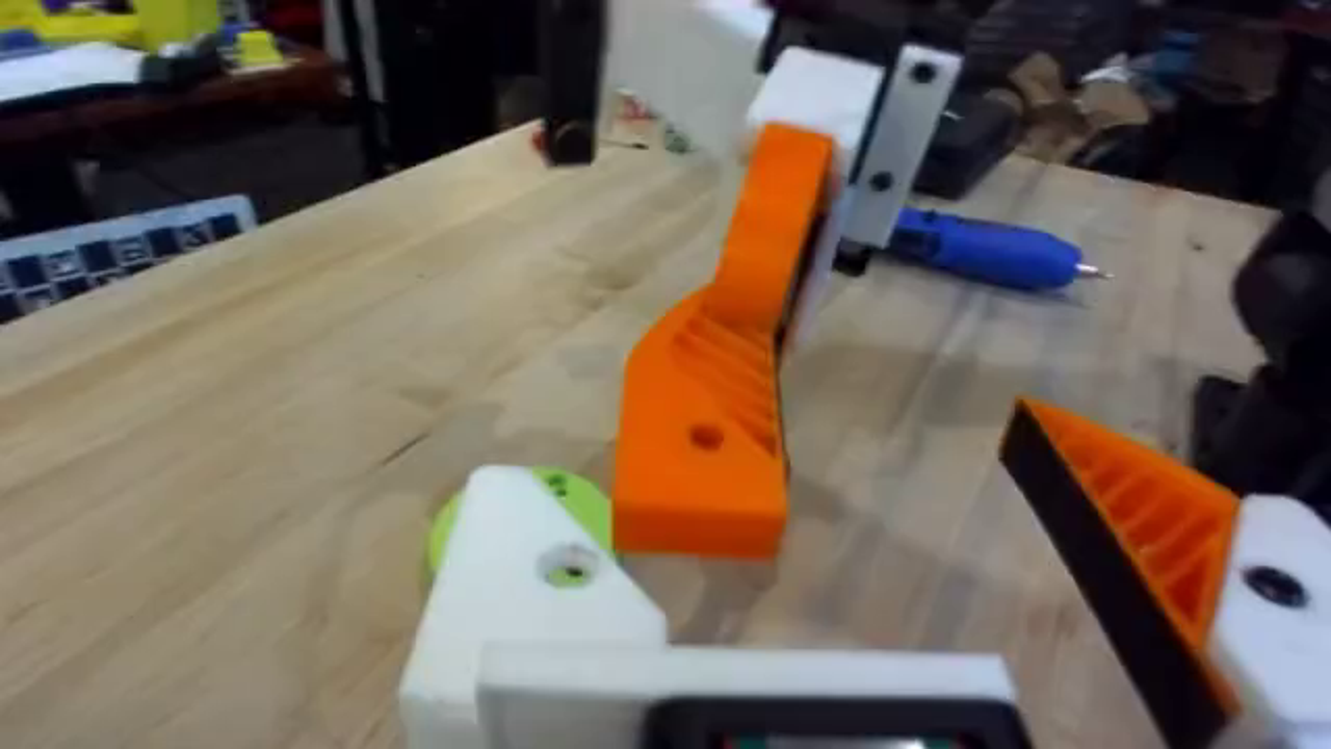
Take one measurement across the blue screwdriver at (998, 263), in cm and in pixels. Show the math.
Actual size ≈ 4.6 cm
Edges: (994, 284), (1006, 225)
Size in pixels = √((1006 − 994)² + (284 − 225)²) = 60 px
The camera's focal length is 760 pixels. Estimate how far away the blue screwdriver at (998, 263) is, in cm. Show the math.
Depth = focal length × actual size ÷ size in pixels = 760 × 4.6 ÷ 60 = 58.3 cm
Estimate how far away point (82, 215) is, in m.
1.331
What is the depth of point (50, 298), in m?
1.319
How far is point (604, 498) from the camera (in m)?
0.376
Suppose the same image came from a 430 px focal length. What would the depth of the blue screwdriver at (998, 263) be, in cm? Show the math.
Depth = focal length × actual size ÷ size in pixels = 430 × 4.6 ÷ 60 = 33.0 cm
